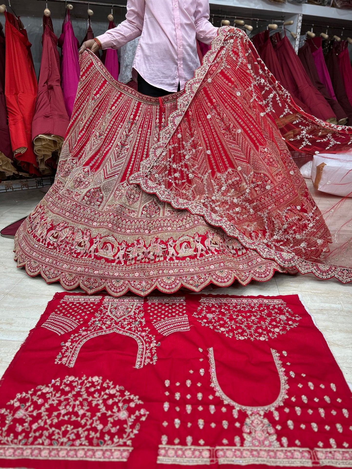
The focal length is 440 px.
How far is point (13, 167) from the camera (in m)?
3.448
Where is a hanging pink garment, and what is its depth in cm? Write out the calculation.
Pixel: (50, 89)
Endpoints: (49, 18), (50, 134)
Apparent span = sqrt((50 - 49)^2 + (134 - 18)^2) = 116 px
Actual span: about 91.8 cm
Distance = focal length * actual span / apparent span = 440 * 91.8 / 116 = 348.2 cm
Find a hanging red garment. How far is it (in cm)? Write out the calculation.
Pixel: (19, 93)
Endpoints: (11, 14), (29, 173)
Apparent span = sqrt((29 - 11)^2 + (173 - 14)^2) = 160 px
Actual span: about 124.8 cm
Distance = focal length * actual span / apparent span = 440 * 124.8 / 160 = 343.2 cm
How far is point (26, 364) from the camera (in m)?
1.935
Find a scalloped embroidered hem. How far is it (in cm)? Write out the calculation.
Pixel: (140, 284)
Endpoints: (19, 266), (293, 273)
Apparent span = sqrt((293 - 19)^2 + (273 - 266)^2) = 274 px
Actual span: about 145.4 cm
Distance = focal length * actual span / apparent span = 440 * 145.4 / 274 = 233.5 cm
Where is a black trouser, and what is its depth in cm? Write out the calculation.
Pixel: (151, 88)
Endpoints: (138, 84), (179, 90)
Apparent span = sqrt((179 - 138)^2 + (90 - 84)^2) = 41 px
Actual span: about 26.5 cm
Distance = focal length * actual span / apparent span = 440 * 26.5 / 41 = 284.4 cm
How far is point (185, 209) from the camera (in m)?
2.418
